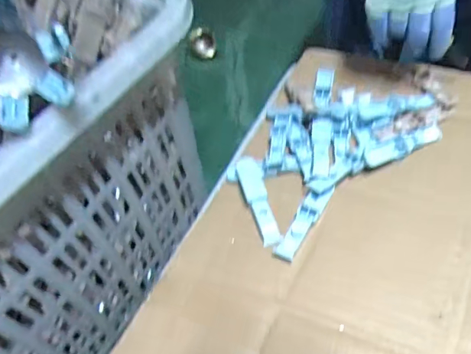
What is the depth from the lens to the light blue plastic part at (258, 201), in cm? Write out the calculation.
Edge pixels: (242, 157), (274, 245)
Physical size parallel to the image plane: about 9.4 cm
Apparent size = sqrt((274 - 242)^2 + (245 - 157)^2) = 94 px
Focal length: about 430 px
Depth = focal length * physical size / apparent size = 430 * 9.4 / 94 = 43.0 cm
